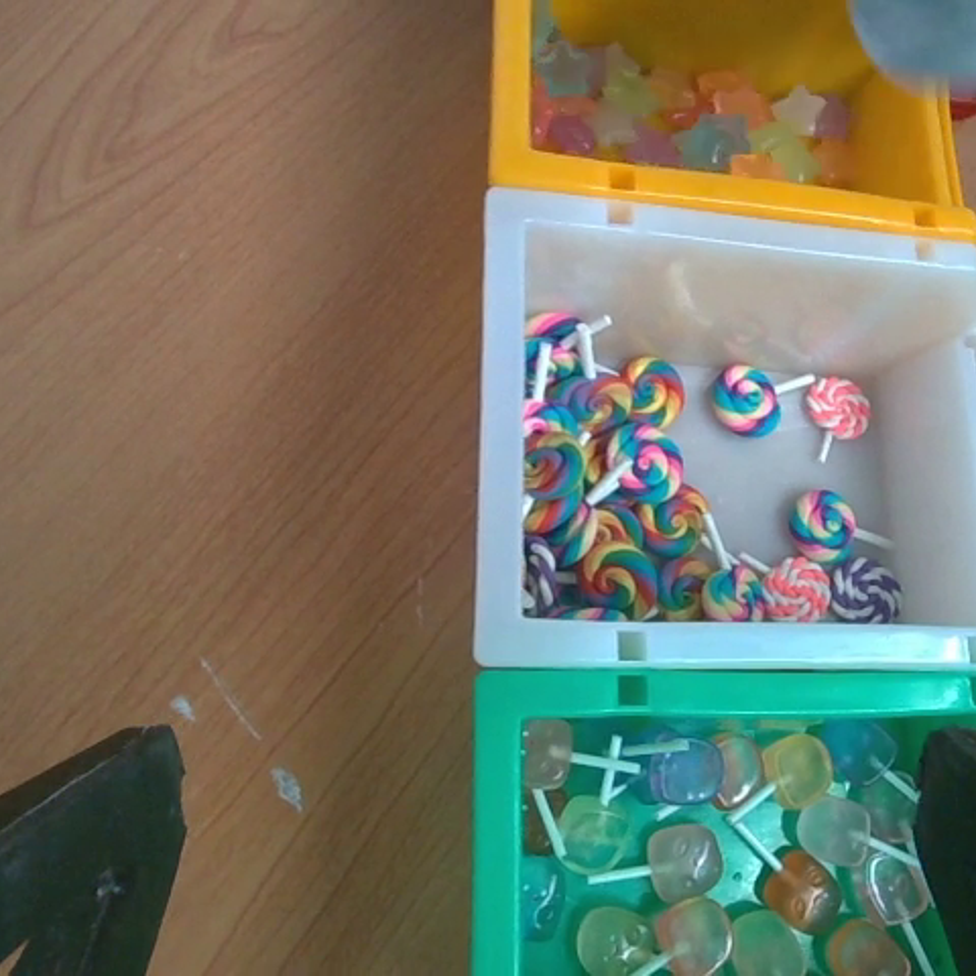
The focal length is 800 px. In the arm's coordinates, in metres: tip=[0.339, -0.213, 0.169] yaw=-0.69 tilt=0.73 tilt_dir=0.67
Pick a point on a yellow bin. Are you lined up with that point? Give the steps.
Yellow bin: at (789, 41)
Where the gripper would land if lowered straight down: (485, 751)
Error right in the image ≈ 0.113 m
Error up in the image ≈ 0.251 m
Image right, in the arm's axes = (cos(yaw), sin(yaw)) = (cos(-0.69), sin(-0.69)) = (0.771, -0.637)
Image up, in the arm's axes = (-sin(yaw), cos(yaw)) = (0.637, 0.771)
Move = error right × image right + error up × image up = 0.113 × (0.771, -0.637) + 0.251 × (0.637, 0.771) = (0.247, 0.122) m
Goal = tip + move = (0.339, -0.213) + (0.247, 0.122) = (0.586, -0.091) m
Length of the move = √(0.247² + 0.122²) = 0.275 m
Lined up (within 0.02 m)? 0.275 ≥ 0.02, so no
